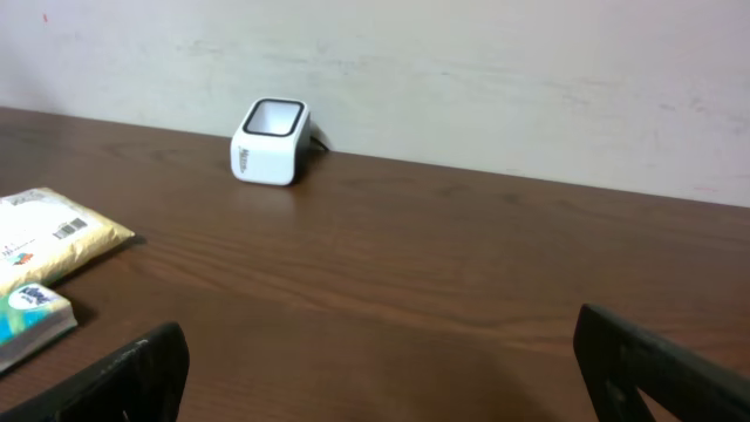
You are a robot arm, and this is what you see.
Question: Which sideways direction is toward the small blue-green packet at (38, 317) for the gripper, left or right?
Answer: left

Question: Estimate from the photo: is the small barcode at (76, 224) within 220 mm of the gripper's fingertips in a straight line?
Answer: no

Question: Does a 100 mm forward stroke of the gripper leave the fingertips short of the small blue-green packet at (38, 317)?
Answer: yes

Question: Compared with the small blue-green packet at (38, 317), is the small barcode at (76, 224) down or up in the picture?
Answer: up

